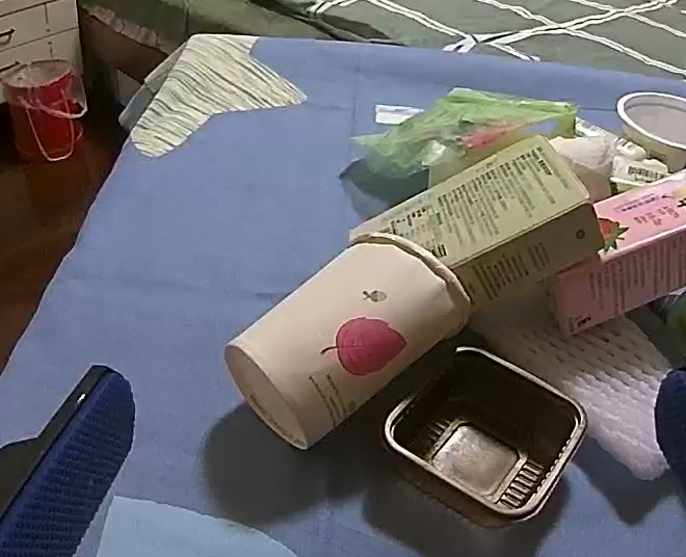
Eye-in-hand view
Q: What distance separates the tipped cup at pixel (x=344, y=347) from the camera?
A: 10.0 inches from the camera.
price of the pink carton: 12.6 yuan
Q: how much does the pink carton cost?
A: 12.6 yuan
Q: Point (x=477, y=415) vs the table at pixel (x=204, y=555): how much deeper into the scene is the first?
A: 2.3 inches.
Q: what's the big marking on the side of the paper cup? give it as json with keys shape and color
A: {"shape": "leaf", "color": "pink"}
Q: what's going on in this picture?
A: a blue cloth-covered surface is cluttered with empty-looking packaging, including a paper cup on its side, a dark square tray, cartons and a green plastic bag, with gripper fingers at the edges.
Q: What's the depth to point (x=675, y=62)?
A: Its depth is about 45.9 inches.
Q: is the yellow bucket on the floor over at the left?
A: there's a bucket on the floor at the left, but it's red, not yellow.
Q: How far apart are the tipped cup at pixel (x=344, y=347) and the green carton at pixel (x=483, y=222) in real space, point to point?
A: Roughly 3.8 inches.
